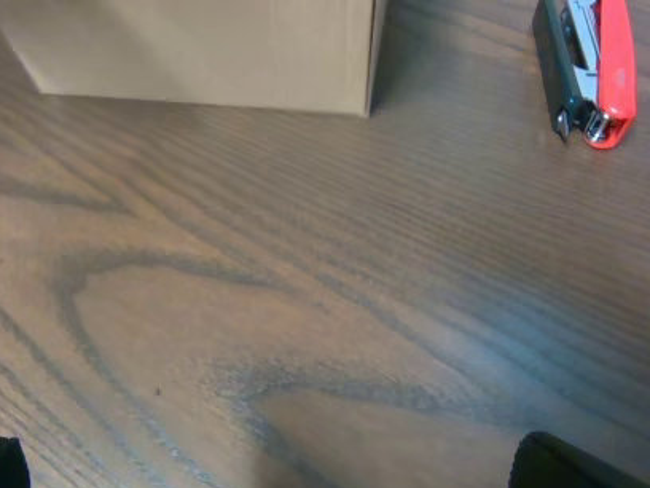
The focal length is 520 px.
Select right or left: which side of the box at (x=230, y=53) is the gripper on in the image?
A. right B. left
=> A
would the gripper's fingertips end up beyond the box at (x=230, y=53) after going 0.3 metres forward?
A. No B. Yes
=> B
